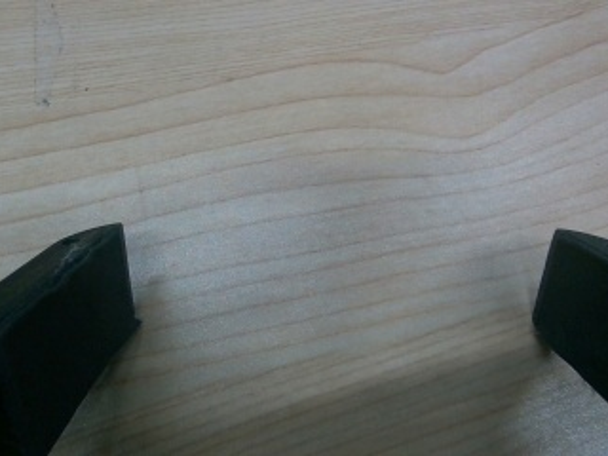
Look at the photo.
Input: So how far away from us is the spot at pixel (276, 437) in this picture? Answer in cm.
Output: 8.4cm
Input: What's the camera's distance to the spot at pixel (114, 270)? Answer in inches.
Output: 3.0in
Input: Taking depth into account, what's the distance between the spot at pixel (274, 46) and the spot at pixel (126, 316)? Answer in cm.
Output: 9.2cm
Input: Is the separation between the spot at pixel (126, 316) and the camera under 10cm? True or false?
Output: true
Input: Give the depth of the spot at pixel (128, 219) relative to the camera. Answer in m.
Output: 0.103m
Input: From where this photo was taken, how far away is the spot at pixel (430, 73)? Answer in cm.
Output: 12.7cm
